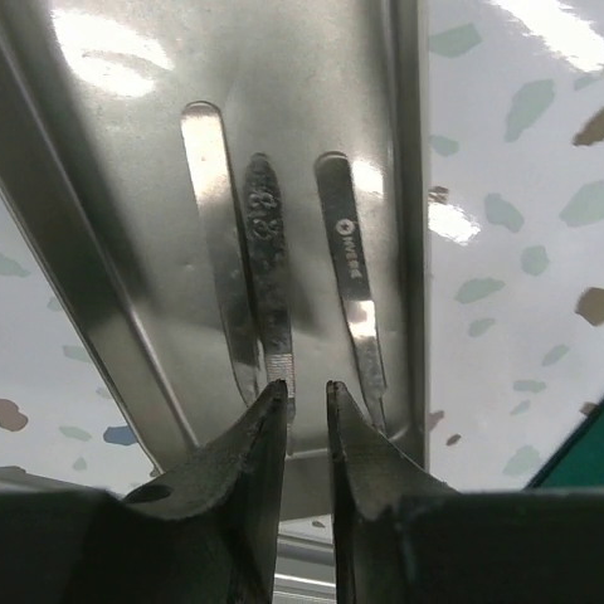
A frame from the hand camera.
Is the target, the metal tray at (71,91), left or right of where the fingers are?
left

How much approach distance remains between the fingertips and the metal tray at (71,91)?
approx. 33 mm

